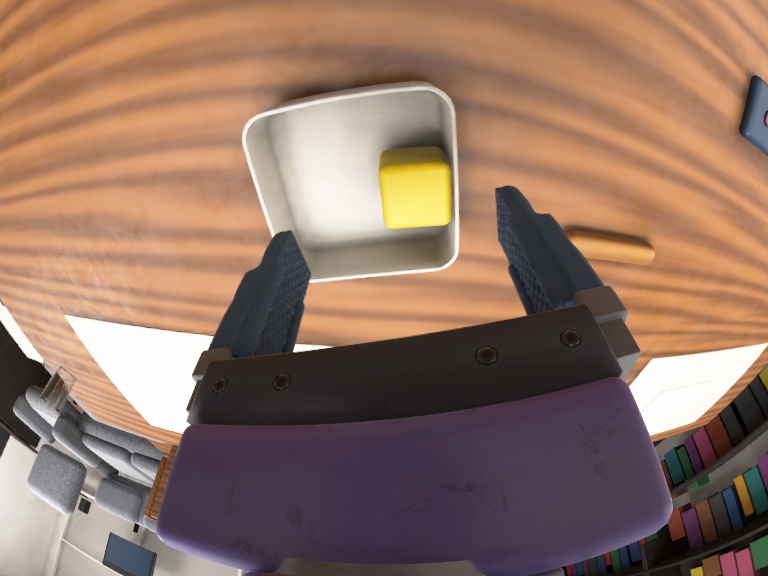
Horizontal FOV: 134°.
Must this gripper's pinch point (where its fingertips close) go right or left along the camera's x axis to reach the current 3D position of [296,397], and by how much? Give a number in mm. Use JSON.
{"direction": "left", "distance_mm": 24}

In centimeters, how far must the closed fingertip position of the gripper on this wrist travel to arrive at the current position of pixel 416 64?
13.3

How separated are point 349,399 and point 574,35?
27.0cm

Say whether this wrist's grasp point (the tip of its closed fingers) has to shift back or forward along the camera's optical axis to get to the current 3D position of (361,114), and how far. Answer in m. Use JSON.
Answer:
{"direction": "forward", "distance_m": 0.058}

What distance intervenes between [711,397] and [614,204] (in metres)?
0.83

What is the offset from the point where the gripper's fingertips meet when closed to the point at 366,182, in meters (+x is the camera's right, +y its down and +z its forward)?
(-0.019, -0.055, 0.092)

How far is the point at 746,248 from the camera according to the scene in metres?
0.26

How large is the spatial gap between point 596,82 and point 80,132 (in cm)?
45.8

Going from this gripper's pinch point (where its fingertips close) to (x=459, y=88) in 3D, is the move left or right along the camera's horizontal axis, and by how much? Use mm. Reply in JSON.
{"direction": "right", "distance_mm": 47}

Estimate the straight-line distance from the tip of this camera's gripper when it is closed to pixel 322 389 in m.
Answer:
0.10

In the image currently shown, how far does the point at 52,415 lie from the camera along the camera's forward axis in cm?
155.0

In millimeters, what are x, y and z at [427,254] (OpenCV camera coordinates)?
(34, -26, 251)

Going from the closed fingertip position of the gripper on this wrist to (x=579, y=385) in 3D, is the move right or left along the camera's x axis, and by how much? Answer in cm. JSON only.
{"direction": "right", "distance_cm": 2.9}

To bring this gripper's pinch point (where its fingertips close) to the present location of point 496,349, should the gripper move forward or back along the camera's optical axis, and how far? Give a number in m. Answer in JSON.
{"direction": "back", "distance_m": 0.090}

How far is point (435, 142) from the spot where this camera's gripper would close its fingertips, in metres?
0.11

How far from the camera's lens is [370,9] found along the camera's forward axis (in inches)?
6.38

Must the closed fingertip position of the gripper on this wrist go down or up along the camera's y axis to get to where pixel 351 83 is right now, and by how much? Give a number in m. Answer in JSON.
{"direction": "up", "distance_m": 0.116}

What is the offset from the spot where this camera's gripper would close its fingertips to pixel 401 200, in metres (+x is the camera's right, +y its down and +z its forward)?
(0.005, -0.030, 0.052)

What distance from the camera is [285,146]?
0.734ft

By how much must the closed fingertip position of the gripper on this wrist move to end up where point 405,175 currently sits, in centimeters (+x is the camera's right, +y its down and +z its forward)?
(0.7, -4.3, 4.1)
